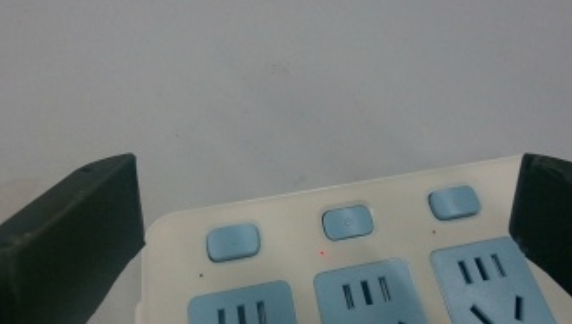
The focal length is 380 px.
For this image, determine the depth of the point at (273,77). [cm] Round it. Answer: 21 centimetres
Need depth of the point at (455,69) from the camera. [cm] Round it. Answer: 21 centimetres
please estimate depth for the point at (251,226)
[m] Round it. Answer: 0.14 metres
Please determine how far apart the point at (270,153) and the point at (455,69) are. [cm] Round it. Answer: 12 centimetres
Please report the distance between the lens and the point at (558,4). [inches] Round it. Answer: 10 inches
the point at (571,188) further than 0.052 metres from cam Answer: Yes
